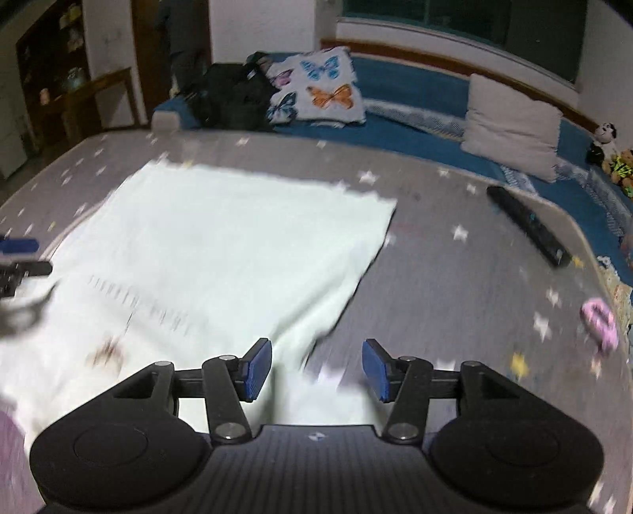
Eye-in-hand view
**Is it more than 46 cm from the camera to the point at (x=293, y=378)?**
nope

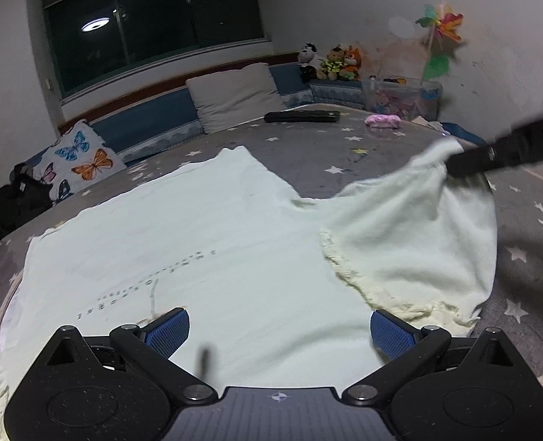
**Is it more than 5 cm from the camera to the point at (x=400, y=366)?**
yep

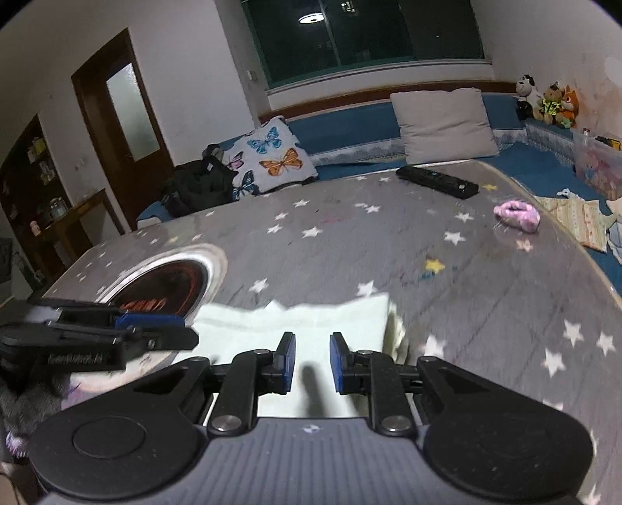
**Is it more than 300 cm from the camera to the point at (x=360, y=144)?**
nope

